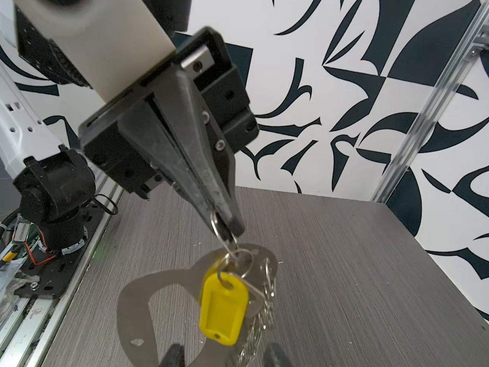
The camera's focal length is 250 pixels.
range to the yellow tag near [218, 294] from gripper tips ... 0.02 metres
